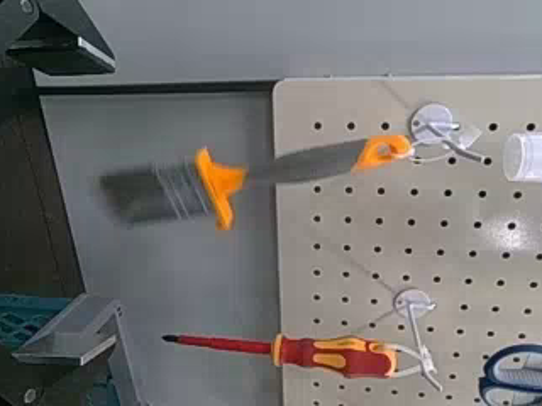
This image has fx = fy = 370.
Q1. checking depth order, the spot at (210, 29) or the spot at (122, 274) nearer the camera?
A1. spot at (210, 29)

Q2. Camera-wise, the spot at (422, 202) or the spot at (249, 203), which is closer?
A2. spot at (422, 202)

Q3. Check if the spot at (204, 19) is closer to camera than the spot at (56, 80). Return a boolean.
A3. true

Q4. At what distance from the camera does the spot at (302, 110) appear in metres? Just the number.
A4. 0.320

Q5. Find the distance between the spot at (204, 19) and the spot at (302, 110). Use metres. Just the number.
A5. 0.124

